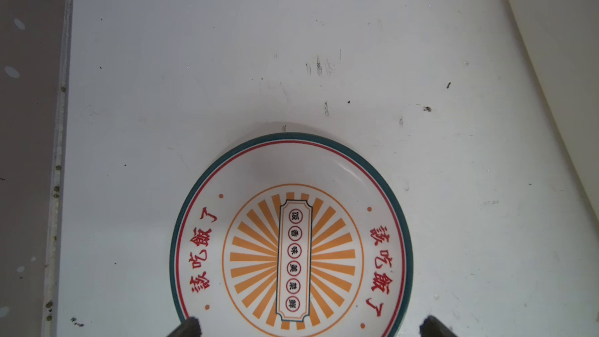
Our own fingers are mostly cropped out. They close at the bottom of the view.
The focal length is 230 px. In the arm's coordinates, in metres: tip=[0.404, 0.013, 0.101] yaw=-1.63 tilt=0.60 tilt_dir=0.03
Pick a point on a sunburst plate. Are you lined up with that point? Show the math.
Sunburst plate: at (292, 259)
Spot straight below the gripper: (313, 281)
Error right in the picture: about -0.017 m
Error up in the picture: about 0.016 m
Picture right, in the arm's axes = (cos(yaw), sin(yaw)) = (cos(-1.63), sin(-1.63)) = (-0.059, -0.998)
Picture up, in the arm's axes = (-sin(yaw), cos(yaw)) = (0.998, -0.059)
Move = error right * picture right + error up * picture up = -0.017 * (-0.059, -0.998) + 0.016 * (0.998, -0.059) = (0.017, 0.016) m
Goal = tip + move = (0.404, 0.013) + (0.017, 0.016) = (0.421, 0.029) m
Length of the move = sqrt(0.017^2 + 0.016^2) = 0.023 m
Lined up (within 0.02 m)? 0.023 >= 0.02, so no
